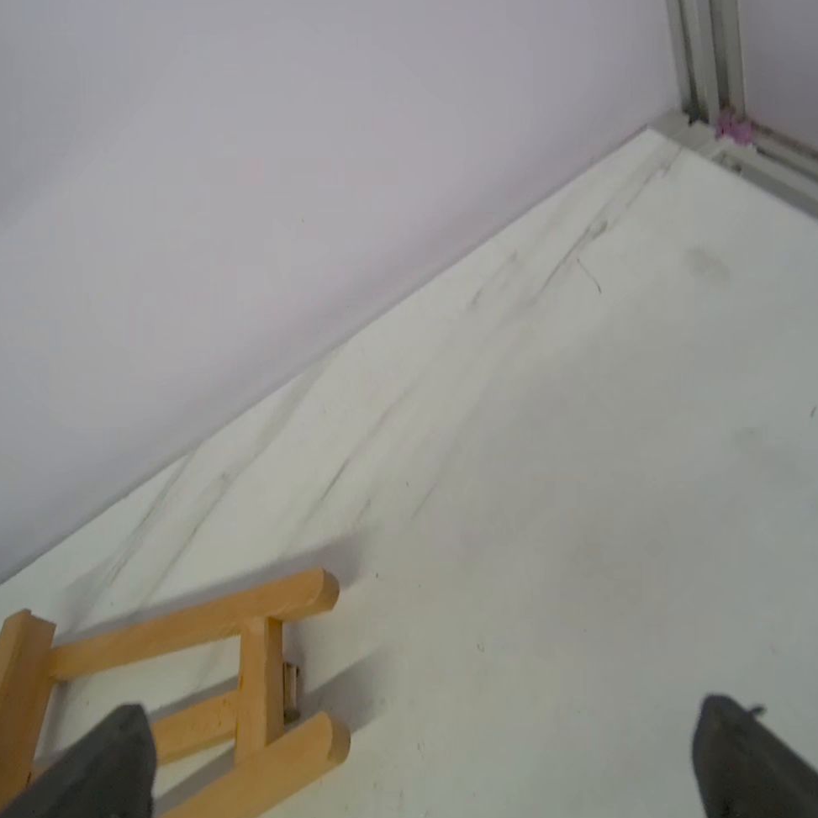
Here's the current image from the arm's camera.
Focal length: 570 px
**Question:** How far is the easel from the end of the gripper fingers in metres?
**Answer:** 0.19 metres.

